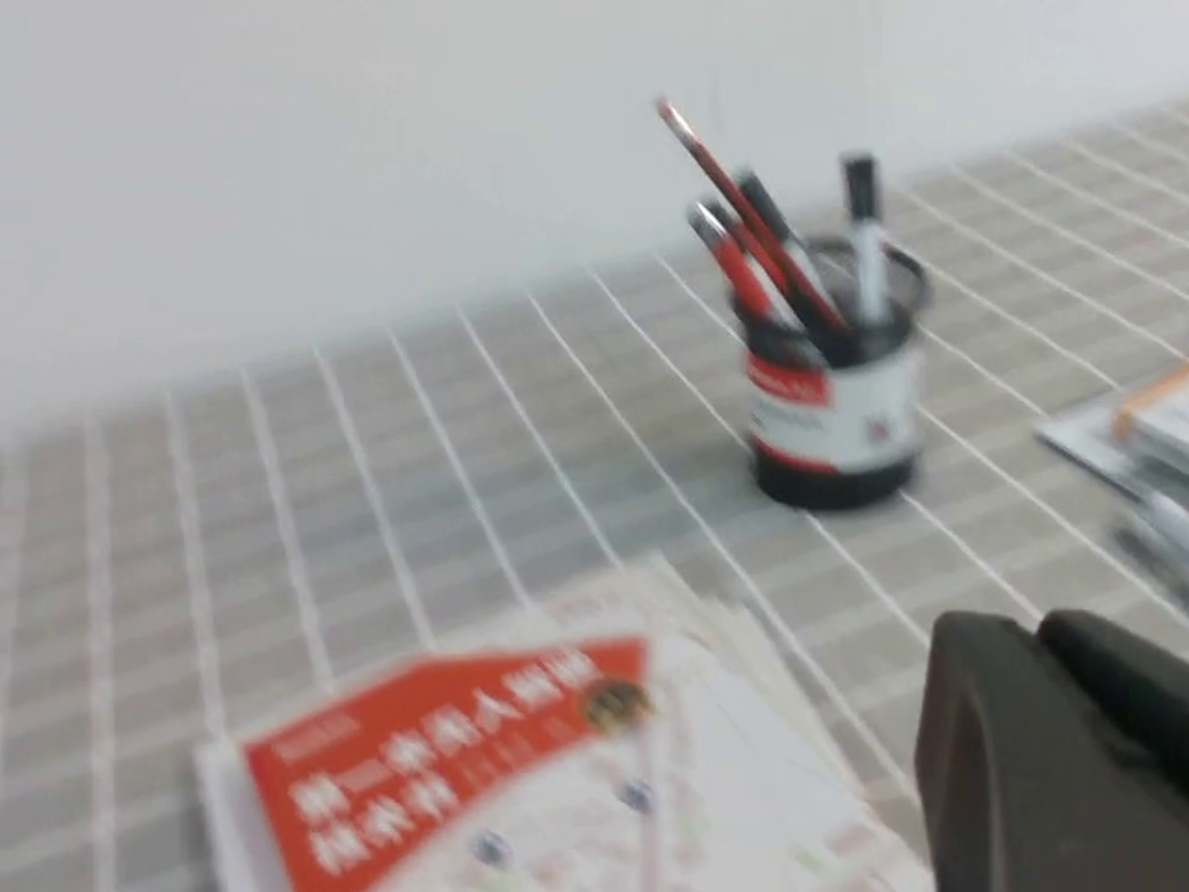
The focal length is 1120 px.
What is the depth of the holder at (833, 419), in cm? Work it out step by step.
Actual span ≈ 7.5 cm
Edges: (752, 393), (918, 372)
Apparent span = sqrt((918 - 752)^2 + (393 - 372)^2) = 167 px
Depth = focal length * actual span / apparent span = 1120 * 7.5 / 167 = 50.3 cm
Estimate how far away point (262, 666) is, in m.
0.503
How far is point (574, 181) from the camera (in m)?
0.754
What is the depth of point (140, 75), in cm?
61.8
